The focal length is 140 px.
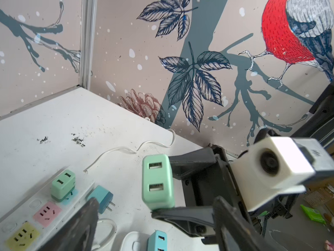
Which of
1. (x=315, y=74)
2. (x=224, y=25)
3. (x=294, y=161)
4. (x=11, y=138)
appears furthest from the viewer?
(x=315, y=74)

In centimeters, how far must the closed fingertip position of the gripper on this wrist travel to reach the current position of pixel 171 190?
2.9

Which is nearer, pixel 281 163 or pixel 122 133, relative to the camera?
pixel 281 163

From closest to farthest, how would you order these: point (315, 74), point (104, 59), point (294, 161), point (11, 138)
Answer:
point (294, 161) → point (11, 138) → point (315, 74) → point (104, 59)

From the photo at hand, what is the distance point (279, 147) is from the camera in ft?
0.404

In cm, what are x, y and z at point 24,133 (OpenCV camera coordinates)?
(-42.0, 2.2, 38.0)

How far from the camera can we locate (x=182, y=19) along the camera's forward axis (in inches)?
19.72

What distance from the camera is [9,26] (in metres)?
0.351

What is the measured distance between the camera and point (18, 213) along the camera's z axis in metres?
0.239

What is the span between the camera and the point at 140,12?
51.9 cm

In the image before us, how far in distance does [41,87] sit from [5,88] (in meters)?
0.117

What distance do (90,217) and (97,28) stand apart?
2.383ft

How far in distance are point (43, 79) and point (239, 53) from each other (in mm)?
744

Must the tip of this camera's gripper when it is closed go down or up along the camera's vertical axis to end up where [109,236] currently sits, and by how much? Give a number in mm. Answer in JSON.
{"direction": "down", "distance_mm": 175}

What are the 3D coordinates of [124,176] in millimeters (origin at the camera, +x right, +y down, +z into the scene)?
(-130, 143, 414)

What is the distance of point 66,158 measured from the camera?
0.381 meters

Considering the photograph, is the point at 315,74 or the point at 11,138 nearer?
the point at 11,138

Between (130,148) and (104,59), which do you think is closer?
(130,148)

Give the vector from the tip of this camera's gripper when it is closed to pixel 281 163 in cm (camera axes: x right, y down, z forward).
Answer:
(9.8, -2.1, 2.5)

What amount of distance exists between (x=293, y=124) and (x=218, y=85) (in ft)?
1.123

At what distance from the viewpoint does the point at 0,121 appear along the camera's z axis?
14.77 inches

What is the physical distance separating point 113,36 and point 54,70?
0.909 ft

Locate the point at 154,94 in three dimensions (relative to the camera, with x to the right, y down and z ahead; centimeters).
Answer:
(-6.3, -13.8, 67.2)

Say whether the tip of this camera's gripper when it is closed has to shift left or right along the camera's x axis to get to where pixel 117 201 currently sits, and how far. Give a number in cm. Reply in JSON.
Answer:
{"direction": "left", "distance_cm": 12.0}

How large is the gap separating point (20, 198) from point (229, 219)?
410 millimetres

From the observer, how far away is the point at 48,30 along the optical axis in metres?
0.455

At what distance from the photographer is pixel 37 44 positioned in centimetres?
43.7
